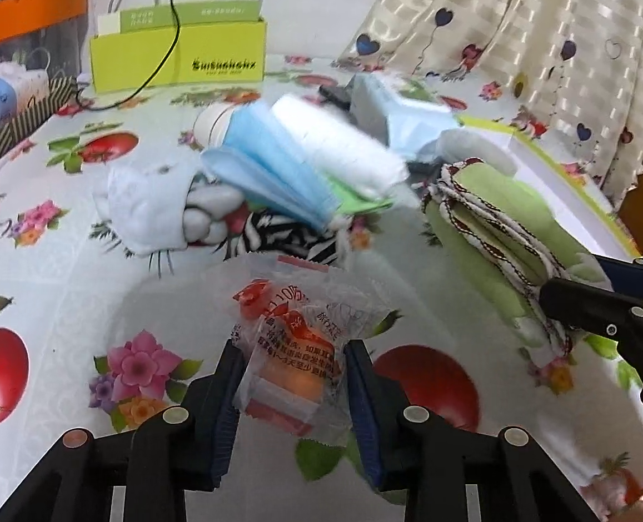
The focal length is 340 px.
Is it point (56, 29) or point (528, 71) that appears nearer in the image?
point (56, 29)

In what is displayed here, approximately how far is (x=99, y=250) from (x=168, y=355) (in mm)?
98

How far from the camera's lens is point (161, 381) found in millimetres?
145

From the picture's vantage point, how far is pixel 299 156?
0.599 feet

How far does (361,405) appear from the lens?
3.54 inches

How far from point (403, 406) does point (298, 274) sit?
62mm

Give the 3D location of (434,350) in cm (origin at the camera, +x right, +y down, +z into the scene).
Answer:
(6.4, 5.0, 18.1)

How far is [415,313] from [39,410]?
0.217 metres

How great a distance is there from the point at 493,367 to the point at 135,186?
233 millimetres

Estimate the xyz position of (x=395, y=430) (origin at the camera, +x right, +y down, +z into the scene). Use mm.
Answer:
(19, 42, 76)

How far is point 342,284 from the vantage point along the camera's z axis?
13.0cm

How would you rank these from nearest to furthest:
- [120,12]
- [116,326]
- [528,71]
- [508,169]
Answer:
[116,326]
[508,169]
[120,12]
[528,71]

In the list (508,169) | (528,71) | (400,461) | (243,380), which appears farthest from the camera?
(528,71)

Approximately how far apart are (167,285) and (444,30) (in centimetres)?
67.7

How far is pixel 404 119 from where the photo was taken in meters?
0.277

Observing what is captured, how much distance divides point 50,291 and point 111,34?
41.2 cm

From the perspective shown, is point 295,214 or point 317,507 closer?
point 317,507

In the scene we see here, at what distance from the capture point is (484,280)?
6.36 inches

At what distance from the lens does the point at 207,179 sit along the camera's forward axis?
185 mm

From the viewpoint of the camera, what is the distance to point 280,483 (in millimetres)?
122

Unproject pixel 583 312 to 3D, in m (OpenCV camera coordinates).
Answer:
(0.112, 0.021, 0.112)

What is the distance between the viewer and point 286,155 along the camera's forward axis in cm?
18.1

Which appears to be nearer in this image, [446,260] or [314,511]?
[314,511]
